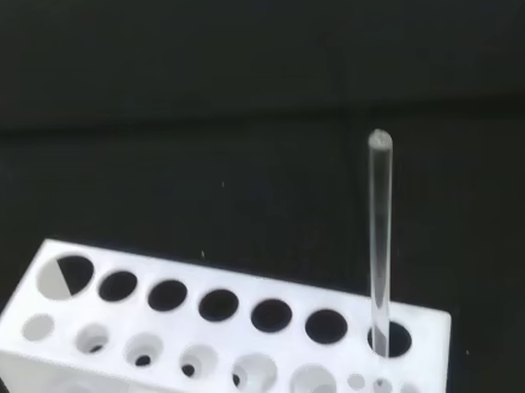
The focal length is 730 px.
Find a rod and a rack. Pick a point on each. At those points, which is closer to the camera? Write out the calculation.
Rod: at (380, 237), depth ≈ 28.1 cm
Rack: at (226, 326), depth ≈ 37.4 cm
Depths: 28.1 < 37.4
Closer: rod
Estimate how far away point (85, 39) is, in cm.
71.7
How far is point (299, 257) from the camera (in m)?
0.51
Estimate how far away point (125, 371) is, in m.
0.36
